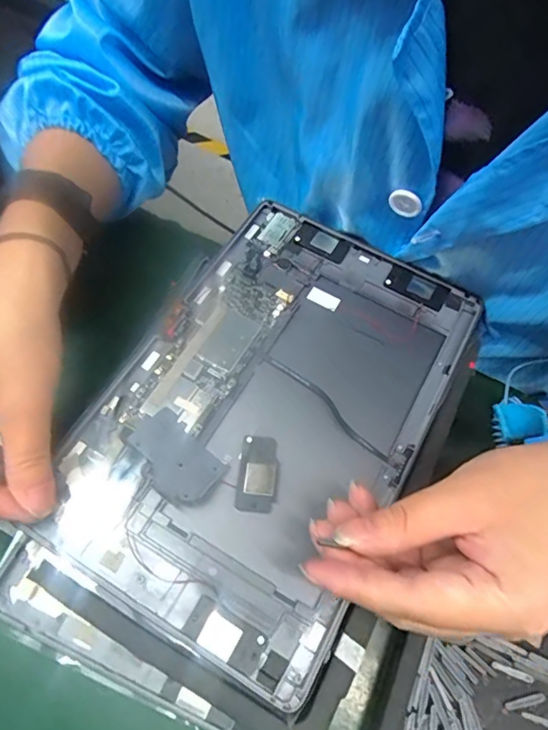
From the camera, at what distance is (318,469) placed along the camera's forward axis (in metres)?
0.27

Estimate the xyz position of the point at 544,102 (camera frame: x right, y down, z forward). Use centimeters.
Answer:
(11.5, -11.2, 20.6)

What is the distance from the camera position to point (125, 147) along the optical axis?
32.1 centimetres

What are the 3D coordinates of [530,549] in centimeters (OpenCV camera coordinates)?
(9.8, 7.1, 18.5)

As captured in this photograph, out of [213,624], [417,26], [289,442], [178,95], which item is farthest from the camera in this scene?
[178,95]

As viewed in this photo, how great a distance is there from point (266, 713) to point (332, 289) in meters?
0.23

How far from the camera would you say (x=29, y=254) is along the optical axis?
24.4 centimetres

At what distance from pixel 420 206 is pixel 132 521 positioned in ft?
0.77

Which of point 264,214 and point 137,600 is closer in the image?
point 137,600

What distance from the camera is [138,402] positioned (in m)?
0.28

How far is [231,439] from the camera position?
271 mm

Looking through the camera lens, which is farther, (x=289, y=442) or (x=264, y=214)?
(x=264, y=214)

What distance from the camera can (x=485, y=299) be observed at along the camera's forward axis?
30.3 centimetres

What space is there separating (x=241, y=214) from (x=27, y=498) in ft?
4.30

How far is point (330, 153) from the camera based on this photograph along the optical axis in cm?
28.8

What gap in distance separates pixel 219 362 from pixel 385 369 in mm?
107

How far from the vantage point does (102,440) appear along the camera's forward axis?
266 mm

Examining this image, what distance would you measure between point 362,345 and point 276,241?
0.09m

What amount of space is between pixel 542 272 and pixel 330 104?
0.480ft

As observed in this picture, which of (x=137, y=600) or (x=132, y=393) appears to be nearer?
(x=137, y=600)

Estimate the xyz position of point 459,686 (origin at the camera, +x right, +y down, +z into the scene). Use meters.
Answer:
(0.094, 0.163, 0.245)

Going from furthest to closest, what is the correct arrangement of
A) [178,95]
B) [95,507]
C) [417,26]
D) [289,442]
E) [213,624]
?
1. [178,95]
2. [289,442]
3. [95,507]
4. [213,624]
5. [417,26]

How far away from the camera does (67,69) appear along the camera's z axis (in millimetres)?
297
